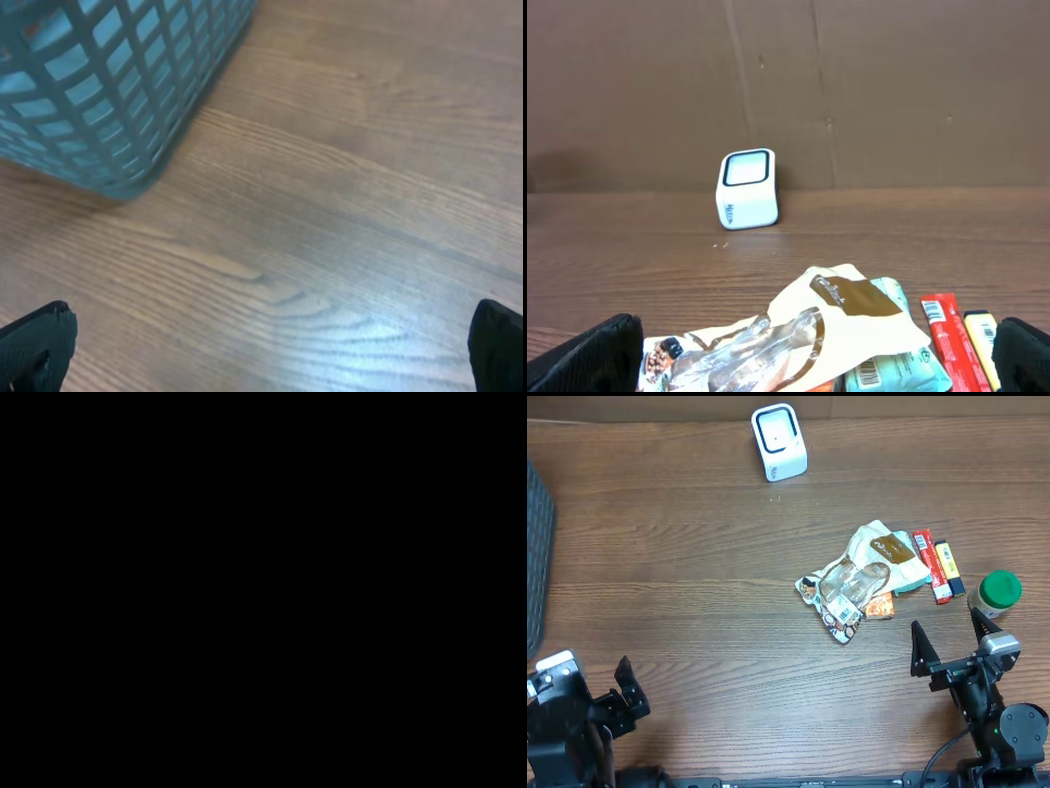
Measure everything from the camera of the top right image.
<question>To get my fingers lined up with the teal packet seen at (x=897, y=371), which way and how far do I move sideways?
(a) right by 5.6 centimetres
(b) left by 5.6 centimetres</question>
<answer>a</answer>
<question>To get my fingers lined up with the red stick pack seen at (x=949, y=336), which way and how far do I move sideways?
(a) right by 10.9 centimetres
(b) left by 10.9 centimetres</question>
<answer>a</answer>
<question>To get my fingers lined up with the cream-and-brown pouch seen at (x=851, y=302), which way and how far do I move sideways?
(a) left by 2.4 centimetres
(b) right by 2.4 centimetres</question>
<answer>b</answer>
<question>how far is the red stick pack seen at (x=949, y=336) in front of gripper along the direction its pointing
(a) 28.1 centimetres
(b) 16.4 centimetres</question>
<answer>b</answer>
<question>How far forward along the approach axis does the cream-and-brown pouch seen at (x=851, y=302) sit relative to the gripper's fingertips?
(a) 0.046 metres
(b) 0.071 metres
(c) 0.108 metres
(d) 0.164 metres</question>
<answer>d</answer>
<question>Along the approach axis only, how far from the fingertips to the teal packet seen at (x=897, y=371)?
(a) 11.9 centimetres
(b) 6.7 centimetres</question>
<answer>a</answer>
